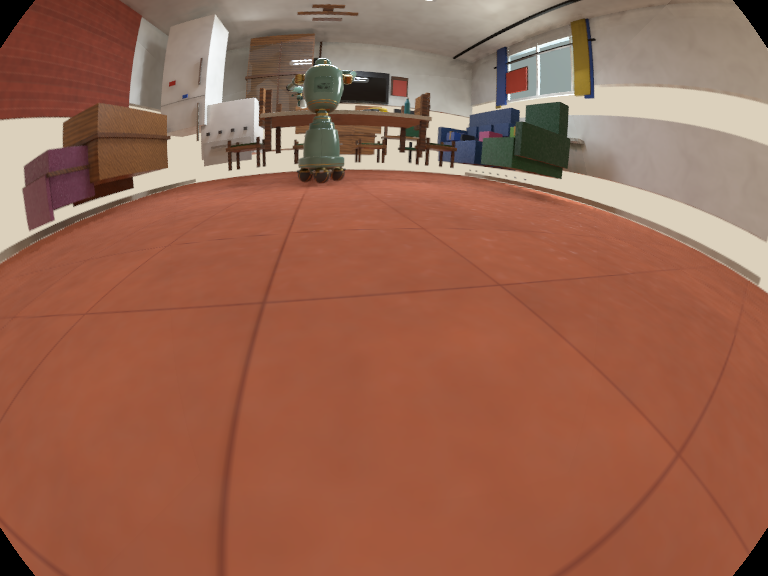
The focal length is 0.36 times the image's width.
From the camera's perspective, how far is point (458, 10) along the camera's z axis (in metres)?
2.72

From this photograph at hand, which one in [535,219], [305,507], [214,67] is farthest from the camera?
[214,67]

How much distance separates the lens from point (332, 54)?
14.467ft

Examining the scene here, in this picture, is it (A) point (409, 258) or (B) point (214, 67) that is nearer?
(A) point (409, 258)

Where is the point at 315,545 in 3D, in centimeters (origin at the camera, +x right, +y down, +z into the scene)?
(-4.5, 16.8, 11.8)

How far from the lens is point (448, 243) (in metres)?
0.72

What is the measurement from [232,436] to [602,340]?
49.5cm

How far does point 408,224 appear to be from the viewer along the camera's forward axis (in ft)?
2.95

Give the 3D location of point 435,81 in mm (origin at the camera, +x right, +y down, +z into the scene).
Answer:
(1233, -4945, 5148)

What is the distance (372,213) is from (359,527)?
3.364 feet

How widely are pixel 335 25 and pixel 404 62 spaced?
1944 millimetres

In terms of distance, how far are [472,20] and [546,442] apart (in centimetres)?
578.6

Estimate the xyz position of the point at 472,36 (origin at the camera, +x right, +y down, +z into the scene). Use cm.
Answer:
(177.1, -503.3, 359.7)

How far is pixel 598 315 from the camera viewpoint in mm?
392

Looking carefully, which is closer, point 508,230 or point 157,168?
point 508,230

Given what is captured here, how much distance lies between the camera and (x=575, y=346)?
0.32 m

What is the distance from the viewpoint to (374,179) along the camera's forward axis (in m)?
2.97

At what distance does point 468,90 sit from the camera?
17.625 feet

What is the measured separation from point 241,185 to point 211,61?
2.37 m

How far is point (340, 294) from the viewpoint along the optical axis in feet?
1.42

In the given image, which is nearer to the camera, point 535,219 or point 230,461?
point 230,461

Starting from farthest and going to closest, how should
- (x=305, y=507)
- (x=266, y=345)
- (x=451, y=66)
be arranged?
(x=451, y=66) > (x=266, y=345) > (x=305, y=507)

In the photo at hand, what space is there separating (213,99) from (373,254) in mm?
4506
